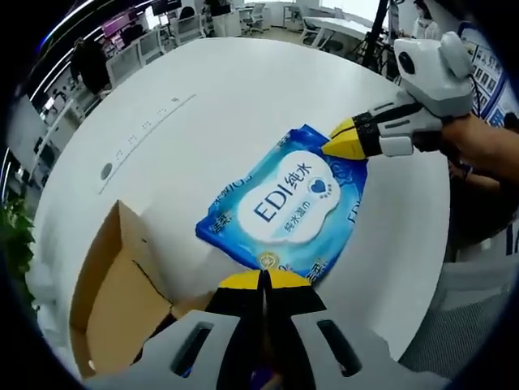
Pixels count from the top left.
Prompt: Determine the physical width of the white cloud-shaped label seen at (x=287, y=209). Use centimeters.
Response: That'd be about 6.4 cm.

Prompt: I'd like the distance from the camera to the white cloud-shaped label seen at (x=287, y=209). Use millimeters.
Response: That's 153 mm.

